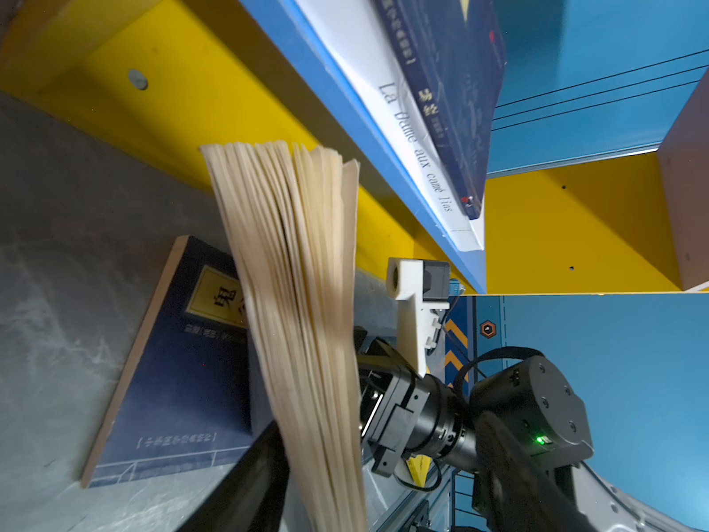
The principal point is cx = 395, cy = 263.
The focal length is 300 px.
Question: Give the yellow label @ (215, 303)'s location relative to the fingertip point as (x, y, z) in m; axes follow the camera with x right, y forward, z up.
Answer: (-0.116, 0.111, 0.024)

